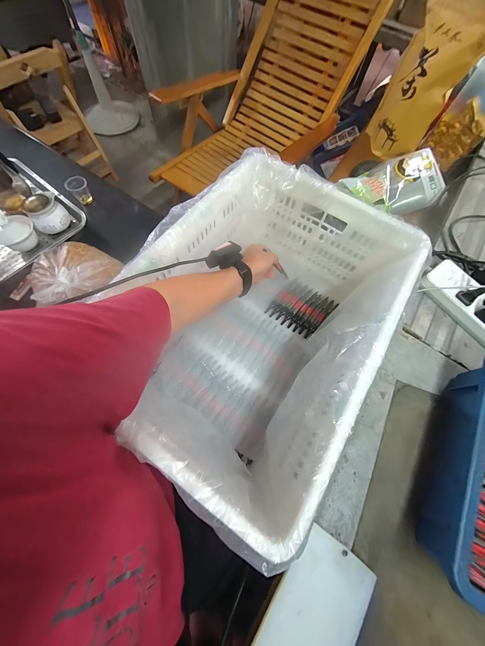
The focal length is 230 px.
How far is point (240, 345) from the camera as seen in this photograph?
0.54m

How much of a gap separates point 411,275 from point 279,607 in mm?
455

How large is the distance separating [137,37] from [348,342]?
1.60m

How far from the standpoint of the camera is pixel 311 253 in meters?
0.54

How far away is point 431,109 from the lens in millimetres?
619

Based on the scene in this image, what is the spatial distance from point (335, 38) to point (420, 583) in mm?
1548

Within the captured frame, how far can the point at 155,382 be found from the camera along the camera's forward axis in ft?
1.57

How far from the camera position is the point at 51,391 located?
5.97 inches

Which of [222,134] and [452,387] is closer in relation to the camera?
[452,387]

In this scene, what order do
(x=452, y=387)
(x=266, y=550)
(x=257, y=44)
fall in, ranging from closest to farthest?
(x=266, y=550)
(x=452, y=387)
(x=257, y=44)

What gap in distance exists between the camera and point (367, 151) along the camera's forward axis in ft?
2.52

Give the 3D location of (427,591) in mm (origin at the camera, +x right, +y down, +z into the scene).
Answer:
(224, 324, 291)

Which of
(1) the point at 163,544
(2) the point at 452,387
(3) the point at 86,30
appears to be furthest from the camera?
(3) the point at 86,30

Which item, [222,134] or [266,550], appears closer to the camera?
[266,550]

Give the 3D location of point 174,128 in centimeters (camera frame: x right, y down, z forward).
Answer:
(-37.2, -107.5, 127.4)

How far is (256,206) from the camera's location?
46.0 centimetres

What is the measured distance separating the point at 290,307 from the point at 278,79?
1.10 metres

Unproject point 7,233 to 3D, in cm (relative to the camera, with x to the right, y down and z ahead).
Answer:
(-50.6, -19.2, 49.3)

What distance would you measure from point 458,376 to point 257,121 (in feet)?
4.12

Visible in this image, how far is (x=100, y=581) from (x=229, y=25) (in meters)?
1.68

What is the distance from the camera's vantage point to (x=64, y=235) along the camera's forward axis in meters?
0.55

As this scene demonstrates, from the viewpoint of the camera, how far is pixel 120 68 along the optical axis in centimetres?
165.6

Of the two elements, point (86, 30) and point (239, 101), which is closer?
point (239, 101)
